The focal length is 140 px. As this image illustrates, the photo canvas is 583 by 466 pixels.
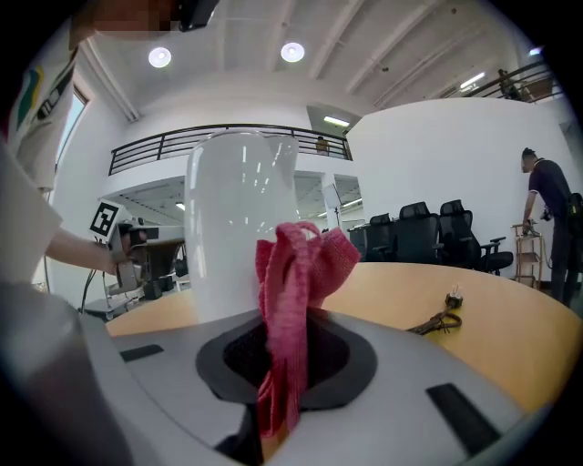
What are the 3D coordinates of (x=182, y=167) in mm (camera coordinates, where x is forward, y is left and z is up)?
(2126, 2084, 1386)

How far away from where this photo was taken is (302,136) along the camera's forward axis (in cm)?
308.4

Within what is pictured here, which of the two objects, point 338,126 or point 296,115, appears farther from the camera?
point 338,126

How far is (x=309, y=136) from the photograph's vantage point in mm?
3146

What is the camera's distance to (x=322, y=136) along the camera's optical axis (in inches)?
130.09

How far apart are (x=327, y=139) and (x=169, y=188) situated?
4.449 m

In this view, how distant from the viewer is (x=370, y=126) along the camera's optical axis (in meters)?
2.541

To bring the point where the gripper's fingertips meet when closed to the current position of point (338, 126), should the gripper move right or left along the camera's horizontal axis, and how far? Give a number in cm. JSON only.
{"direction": "right", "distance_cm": 210.7}

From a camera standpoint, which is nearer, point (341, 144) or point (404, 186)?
point (404, 186)

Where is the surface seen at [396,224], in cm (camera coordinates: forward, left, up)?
(147.4, -134.9, 16.8)

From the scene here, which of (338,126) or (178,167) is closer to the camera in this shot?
(178,167)

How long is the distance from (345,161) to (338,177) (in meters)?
0.498

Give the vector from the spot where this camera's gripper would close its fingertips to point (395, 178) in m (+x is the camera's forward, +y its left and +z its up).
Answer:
(2.205, -2.210, 1.274)

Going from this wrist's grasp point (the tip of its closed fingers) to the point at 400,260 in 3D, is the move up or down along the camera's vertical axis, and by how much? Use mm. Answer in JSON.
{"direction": "down", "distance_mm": 228}

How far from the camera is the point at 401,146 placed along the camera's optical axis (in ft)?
6.604

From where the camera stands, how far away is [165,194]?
290.1 cm

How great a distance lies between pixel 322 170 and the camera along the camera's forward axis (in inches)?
117.02

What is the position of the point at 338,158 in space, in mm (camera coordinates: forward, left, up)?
(3134, -1254, 2020)

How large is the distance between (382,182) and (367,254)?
5.795ft

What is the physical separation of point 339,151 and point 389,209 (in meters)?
2.236

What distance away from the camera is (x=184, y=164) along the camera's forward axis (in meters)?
2.136

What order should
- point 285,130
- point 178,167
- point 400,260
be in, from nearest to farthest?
point 400,260 < point 178,167 < point 285,130

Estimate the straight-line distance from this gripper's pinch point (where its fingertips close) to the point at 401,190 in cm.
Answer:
326.6

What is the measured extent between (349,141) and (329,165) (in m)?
1.250

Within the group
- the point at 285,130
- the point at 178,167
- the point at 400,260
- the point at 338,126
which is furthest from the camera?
the point at 338,126

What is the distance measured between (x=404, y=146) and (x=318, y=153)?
6.673 ft

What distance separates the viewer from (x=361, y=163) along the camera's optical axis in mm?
3075
